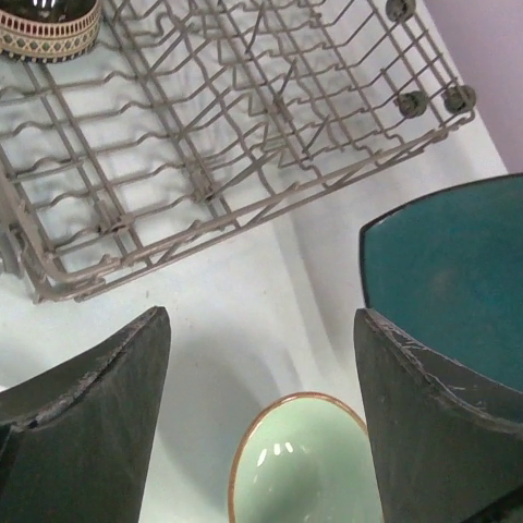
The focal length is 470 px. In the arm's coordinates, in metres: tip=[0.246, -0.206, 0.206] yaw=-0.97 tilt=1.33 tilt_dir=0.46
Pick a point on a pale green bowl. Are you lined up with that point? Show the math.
Pale green bowl: at (302, 471)
Spot straight below the gripper: (109, 394)
Gap right in the picture: about 0.139 m
Gap up in the picture: about -0.047 m
Picture right, in the arm's axes = (cos(yaw), sin(yaw)) = (cos(-0.97), sin(-0.97)) = (0.565, -0.825)
Picture up, in the arm's axes = (-sin(yaw), cos(yaw)) = (0.825, 0.565)
Move = gap right * picture right + gap up * picture up = 0.139 * (0.565, -0.825) + (-0.047) * (0.825, 0.565) = (0.040, -0.141) m
Target = tip + move = (0.246, -0.206) + (0.040, -0.141) = (0.286, -0.347) m
Length of the move = sqrt(0.040^2 + (-0.141)^2) = 0.147 m
Lined up (within 0.02 m)? 0.147 >= 0.02, so no
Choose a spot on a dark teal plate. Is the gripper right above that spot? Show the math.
Dark teal plate: at (488, 267)
Spot straight below the gripper: (109, 394)
Gap right in the picture: about 0.239 m
Gap up in the picture: about 0.094 m
Picture right, in the arm's axes = (cos(yaw), sin(yaw)) = (cos(-0.97), sin(-0.97)) = (0.565, -0.825)
Picture up, in the arm's axes = (-sin(yaw), cos(yaw)) = (0.825, 0.565)
Move = gap right * picture right + gap up * picture up = 0.239 * (0.565, -0.825) + 0.094 * (0.825, 0.565) = (0.213, -0.144) m
Target = tip + move = (0.246, -0.206) + (0.213, -0.144) = (0.459, -0.350) m
Length of the move = sqrt(0.213^2 + (-0.144)^2) = 0.257 m
Lined up (within 0.02 m)? 0.257 >= 0.02, so no
